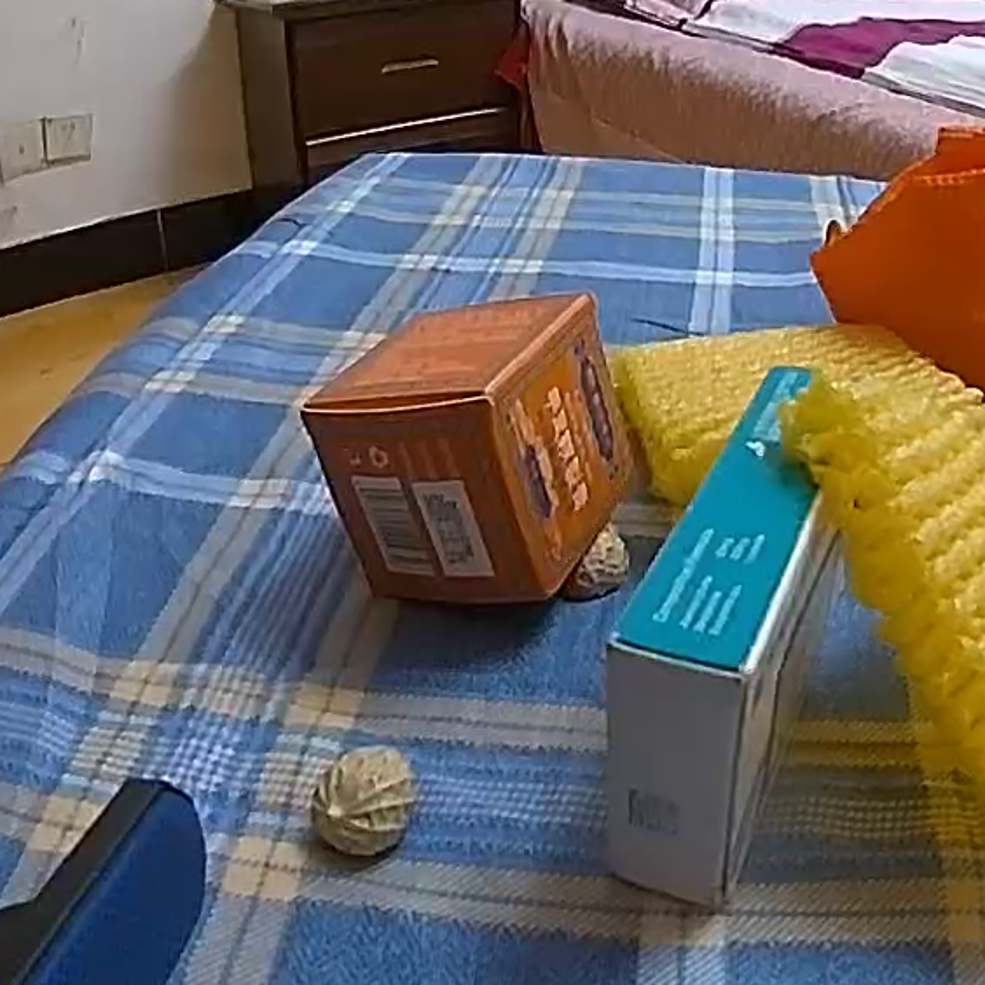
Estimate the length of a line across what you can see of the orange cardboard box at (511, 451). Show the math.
Real size ≈ 6.3 cm
Opposite edges: (333, 500), (624, 421)
Size in the image = sqrt((624 - 333)^2 + (500 - 421)^2) = 302 px
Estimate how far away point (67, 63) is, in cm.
157.8
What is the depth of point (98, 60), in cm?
160.9
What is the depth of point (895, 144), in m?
1.09
